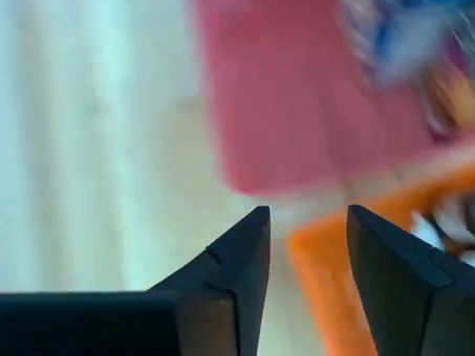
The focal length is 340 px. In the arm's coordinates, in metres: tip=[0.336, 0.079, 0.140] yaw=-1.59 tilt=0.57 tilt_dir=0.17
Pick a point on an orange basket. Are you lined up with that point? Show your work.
Orange basket: at (317, 245)
Going straight down, the gripper lands at: (321, 228)
Offset right in the image ≈ -0.003 m
Offset up in the image ≈ -0.011 m
Image right, in the arm's axes = (cos(yaw), sin(yaw)) = (cos(-1.59), sin(-1.59)) = (-0.019, -1.000)
Image up, in the arm's axes = (-sin(yaw), cos(yaw)) = (1.000, -0.019)
Move = offset right × image right + offset up × image up = -0.003 × (-0.019, -1.000) + (-0.011) × (1.000, -0.019) = (-0.011, 0.003) m
Target = tip + move = (0.336, 0.079) + (-0.011, 0.003) = (0.325, 0.082) m
Length of the move = √((-0.011)² + 0.003²) = 0.011 m
Lined up (within 0.02 m)? 0.011 < 0.02, so yes
